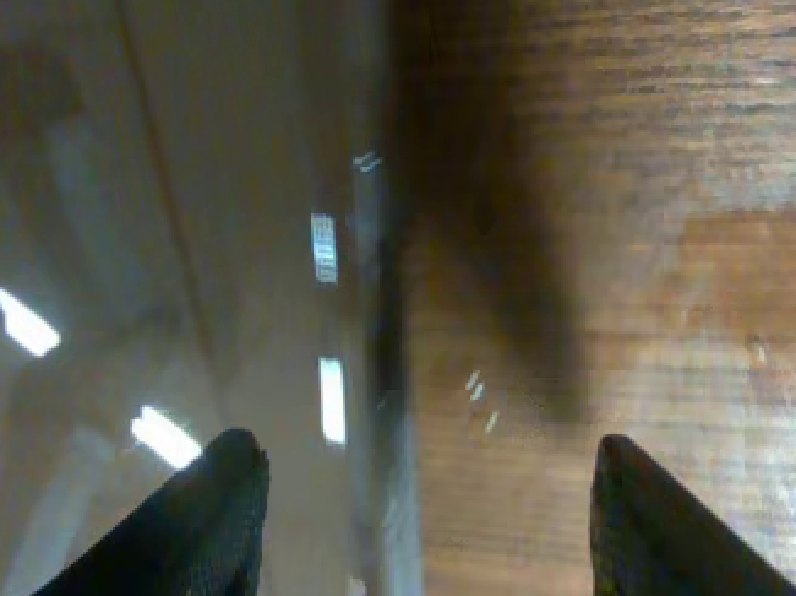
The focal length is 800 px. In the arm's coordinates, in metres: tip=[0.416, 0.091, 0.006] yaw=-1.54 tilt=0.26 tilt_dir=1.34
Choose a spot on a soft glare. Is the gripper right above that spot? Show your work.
Soft glare: at (28, 329)
Going straight down, the gripper lands at: (448, 399)
Gap right in the image ~ -0.067 m
Gap up in the image ~ 0.001 m
Image right, in the arm's axes = (cos(yaw), sin(yaw)) = (cos(-1.54), sin(-1.54)) = (0.031, -1.000)
Image up, in the arm's axes = (-sin(yaw), cos(yaw)) = (1.000, 0.031)
Move = gap right * image right + gap up * image up = -0.067 * (0.031, -1.000) + 0.001 * (1.000, 0.031) = (-0.001, 0.067) m
Goal = tip + move = (0.416, 0.091) + (-0.001, 0.067) = (0.415, 0.158) m
Length of the move = sqrt((-0.001)**2 + 0.067**2) = 0.067 m
Lined up (within 0.02 m)? 0.067 >= 0.02, so no
